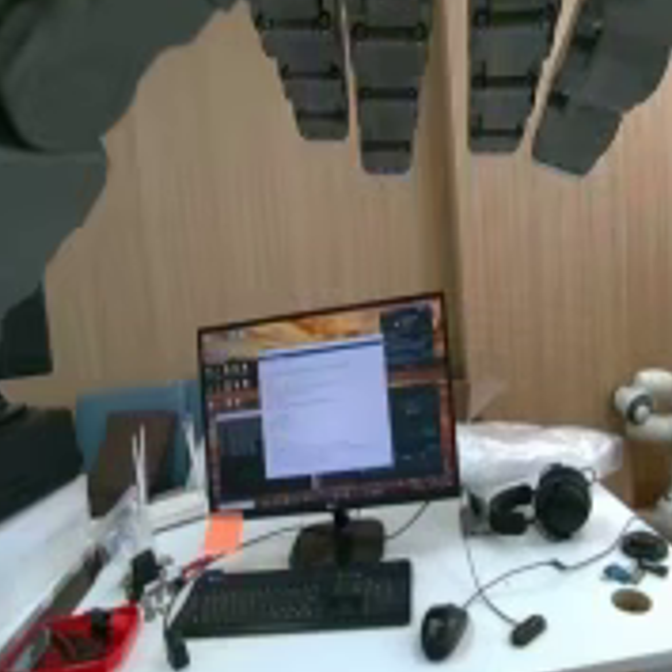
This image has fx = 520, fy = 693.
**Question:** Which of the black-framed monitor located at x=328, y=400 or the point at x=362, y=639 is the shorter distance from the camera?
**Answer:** Should be the point at x=362, y=639.

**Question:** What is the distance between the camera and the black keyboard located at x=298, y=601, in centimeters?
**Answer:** Depth: 93.4 centimeters.

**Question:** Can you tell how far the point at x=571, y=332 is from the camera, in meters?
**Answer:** It's roughly 2.494 meters from the lens.

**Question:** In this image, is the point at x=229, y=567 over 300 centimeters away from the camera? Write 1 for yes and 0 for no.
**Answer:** 0

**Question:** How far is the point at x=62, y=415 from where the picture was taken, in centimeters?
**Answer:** Roughly 125.9 centimeters.

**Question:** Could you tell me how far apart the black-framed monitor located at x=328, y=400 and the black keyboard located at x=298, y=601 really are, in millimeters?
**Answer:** About 304 millimeters, straight-line.

